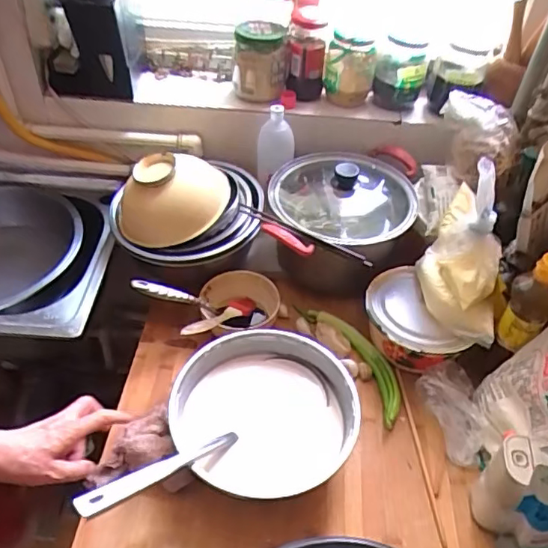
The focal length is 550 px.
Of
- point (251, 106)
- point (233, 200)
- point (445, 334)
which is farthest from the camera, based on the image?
point (251, 106)

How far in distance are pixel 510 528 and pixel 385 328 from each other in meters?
0.276

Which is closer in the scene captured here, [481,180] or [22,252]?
[481,180]

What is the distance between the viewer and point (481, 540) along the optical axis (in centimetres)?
64.8

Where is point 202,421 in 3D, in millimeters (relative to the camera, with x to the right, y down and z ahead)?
(-89, 183, 681)

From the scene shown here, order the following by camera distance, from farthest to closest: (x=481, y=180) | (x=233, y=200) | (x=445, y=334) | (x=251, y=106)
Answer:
(x=251, y=106) → (x=233, y=200) → (x=445, y=334) → (x=481, y=180)

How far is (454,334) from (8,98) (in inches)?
30.15

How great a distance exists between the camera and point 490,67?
91.1 cm

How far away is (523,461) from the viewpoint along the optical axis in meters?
0.581

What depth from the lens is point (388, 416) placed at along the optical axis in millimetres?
724

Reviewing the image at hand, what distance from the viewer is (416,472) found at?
68.8cm

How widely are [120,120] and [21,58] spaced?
6.79 inches

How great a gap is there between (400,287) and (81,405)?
47.0 cm

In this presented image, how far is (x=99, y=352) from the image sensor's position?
51.76 inches

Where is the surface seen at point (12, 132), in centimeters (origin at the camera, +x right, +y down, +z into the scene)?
(-43.3, -23.5, 90.9)

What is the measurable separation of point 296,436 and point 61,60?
65.2 cm

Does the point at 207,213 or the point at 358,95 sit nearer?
the point at 207,213

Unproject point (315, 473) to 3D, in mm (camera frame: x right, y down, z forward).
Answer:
(46, 221, 608)

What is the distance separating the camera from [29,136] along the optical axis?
2.996 feet

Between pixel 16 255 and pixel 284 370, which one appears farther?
pixel 16 255

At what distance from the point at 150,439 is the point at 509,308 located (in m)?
0.484

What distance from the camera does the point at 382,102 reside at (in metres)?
0.978

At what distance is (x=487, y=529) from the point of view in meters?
0.637
